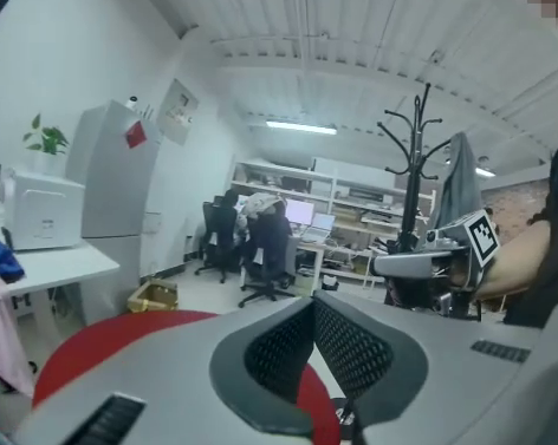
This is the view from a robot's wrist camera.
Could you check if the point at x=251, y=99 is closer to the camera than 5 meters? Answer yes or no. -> Yes.
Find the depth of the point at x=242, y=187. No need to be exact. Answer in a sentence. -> The camera is 3.3 meters from the point at x=242, y=187.
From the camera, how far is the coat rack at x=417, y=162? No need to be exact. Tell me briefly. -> Estimated at 0.5 meters.
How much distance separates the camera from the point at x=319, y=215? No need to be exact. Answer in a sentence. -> It's roughly 2.5 meters from the lens.
